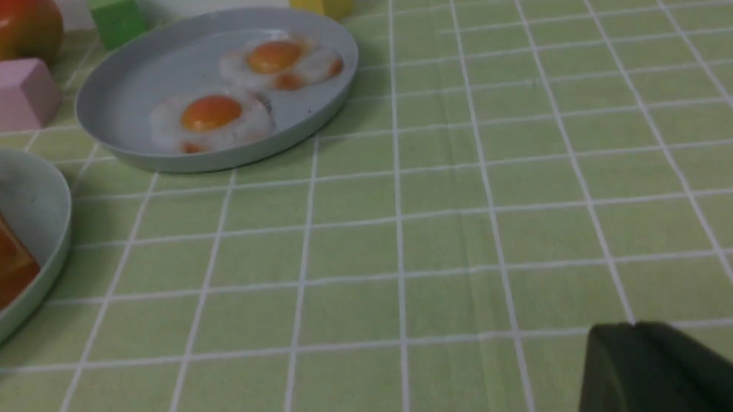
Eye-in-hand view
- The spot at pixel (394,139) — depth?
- 40.0 centimeters from the camera.
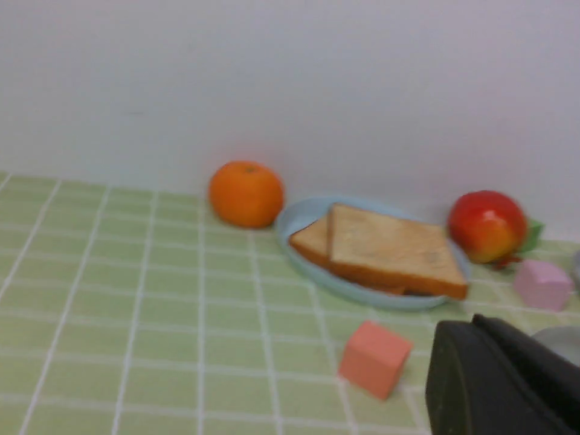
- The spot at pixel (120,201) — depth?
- 56.0 centimeters from the camera.
